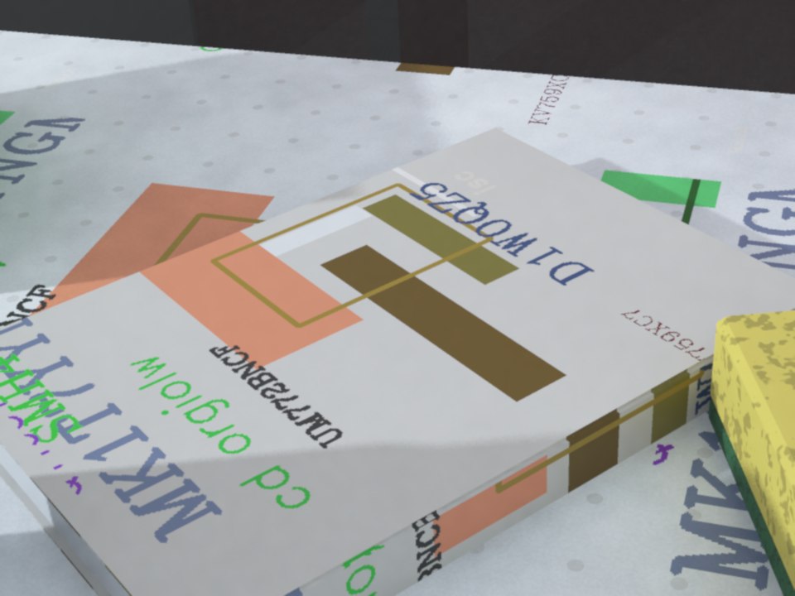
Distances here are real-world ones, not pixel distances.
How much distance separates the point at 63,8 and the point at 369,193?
1504 mm

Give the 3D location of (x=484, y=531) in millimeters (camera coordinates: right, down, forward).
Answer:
(19, 52, 313)

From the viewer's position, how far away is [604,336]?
350mm

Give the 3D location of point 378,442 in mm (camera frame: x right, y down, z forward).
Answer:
(-4, 33, 320)

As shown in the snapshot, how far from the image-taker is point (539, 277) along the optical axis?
37.5cm

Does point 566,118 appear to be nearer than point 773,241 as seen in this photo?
No

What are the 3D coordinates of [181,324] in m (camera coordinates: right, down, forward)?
(-0.056, 0.007, 0.365)

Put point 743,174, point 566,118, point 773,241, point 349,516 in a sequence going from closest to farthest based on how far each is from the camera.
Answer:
point 349,516 < point 773,241 < point 743,174 < point 566,118

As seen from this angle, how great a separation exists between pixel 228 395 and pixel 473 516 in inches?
2.73

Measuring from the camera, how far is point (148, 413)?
334 millimetres

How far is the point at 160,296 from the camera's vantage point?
376 millimetres

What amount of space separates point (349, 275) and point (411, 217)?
3.4 cm

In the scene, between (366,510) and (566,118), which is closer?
(366,510)

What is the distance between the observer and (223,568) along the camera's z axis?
0.289 meters

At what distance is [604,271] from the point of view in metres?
0.375

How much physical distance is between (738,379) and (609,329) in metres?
0.045

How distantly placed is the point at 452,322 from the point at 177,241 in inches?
4.44

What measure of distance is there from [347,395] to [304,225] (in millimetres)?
83

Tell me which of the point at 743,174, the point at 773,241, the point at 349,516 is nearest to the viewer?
the point at 349,516

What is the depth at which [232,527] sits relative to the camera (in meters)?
0.299

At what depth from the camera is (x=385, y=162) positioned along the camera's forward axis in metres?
0.469

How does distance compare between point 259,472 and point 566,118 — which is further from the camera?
point 566,118

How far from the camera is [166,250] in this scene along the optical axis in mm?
429
